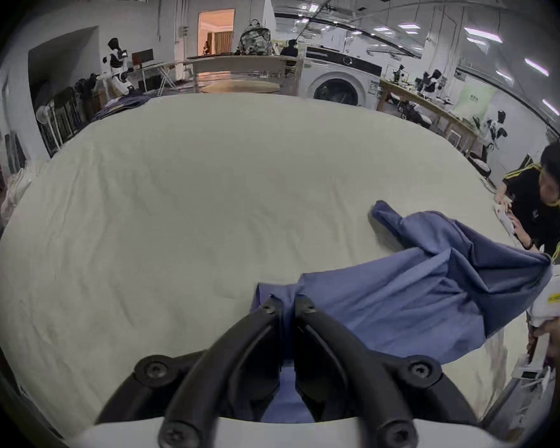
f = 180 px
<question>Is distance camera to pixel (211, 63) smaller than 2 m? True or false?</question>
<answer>true</answer>
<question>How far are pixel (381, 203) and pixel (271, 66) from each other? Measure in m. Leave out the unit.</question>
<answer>1.334</answer>
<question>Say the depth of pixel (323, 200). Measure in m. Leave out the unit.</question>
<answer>0.262</answer>
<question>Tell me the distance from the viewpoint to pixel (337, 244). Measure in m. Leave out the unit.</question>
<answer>0.218</answer>
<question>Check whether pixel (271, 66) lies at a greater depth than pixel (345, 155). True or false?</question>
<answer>true</answer>
